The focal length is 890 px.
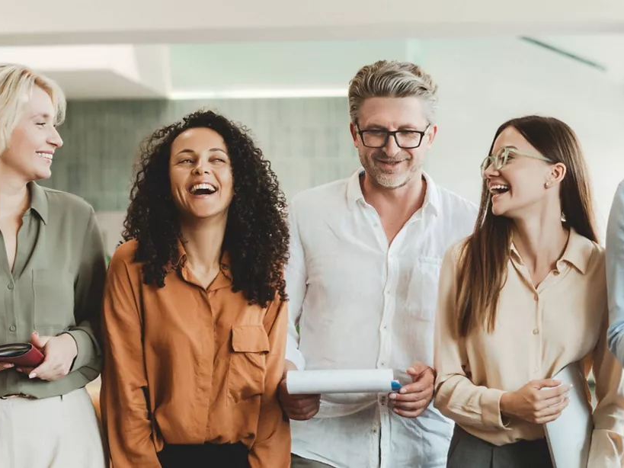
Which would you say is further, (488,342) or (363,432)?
(363,432)

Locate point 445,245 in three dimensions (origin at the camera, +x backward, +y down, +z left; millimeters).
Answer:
(-2348, 30, -356)

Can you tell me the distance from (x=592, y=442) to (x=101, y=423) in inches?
44.4

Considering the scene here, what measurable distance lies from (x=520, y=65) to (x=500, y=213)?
31.7 feet

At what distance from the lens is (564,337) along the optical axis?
1.85 metres

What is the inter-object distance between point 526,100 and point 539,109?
22cm

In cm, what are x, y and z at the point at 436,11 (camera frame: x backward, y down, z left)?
(-484, -123, -69)

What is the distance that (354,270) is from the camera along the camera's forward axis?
233 centimetres

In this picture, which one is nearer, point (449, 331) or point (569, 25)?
point (449, 331)

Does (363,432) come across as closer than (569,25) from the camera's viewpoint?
Yes

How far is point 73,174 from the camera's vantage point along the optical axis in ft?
32.2

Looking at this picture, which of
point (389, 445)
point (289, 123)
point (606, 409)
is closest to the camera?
point (606, 409)

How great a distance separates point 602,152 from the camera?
10.9m

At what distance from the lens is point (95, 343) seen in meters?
2.12

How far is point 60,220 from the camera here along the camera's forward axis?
7.05 feet

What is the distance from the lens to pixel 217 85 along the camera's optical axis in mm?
9569

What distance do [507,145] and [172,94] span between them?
8236mm

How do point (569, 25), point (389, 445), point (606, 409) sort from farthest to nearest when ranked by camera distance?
point (569, 25) > point (389, 445) > point (606, 409)

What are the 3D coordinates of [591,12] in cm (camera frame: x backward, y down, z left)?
(-472, -121, -152)

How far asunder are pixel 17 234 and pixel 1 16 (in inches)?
139

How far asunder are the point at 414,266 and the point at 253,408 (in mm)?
571

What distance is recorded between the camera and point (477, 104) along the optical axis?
11.0 metres

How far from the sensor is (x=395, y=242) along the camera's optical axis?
232 centimetres
